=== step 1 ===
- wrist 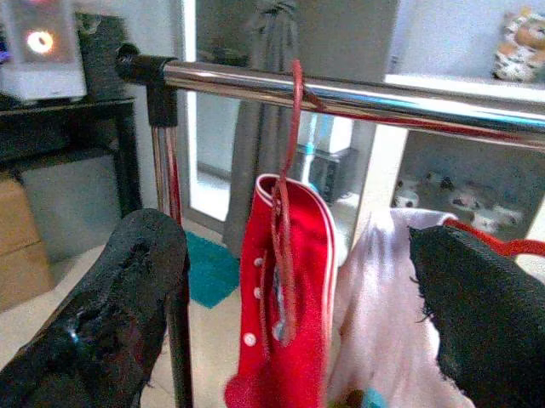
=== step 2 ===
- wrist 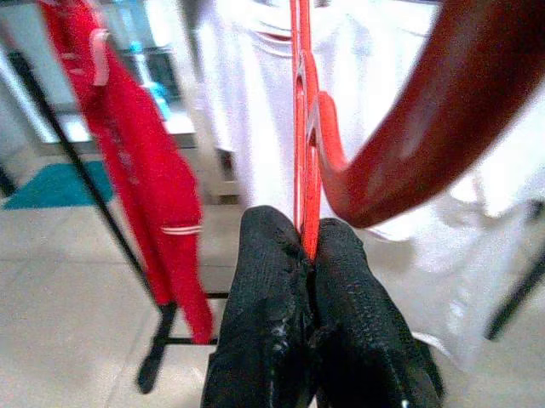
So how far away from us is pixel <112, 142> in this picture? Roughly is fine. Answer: about 53 cm
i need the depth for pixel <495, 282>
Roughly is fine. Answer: about 62 cm
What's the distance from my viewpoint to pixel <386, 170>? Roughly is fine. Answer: about 7 cm
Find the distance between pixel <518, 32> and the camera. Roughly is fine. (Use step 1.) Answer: about 80 cm
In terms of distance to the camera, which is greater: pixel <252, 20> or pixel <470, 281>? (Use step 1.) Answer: pixel <252, 20>
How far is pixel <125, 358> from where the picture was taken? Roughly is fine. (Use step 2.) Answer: about 93 cm
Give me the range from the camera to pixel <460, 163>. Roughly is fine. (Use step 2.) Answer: about 7 cm
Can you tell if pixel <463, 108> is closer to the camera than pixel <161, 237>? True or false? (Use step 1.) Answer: false
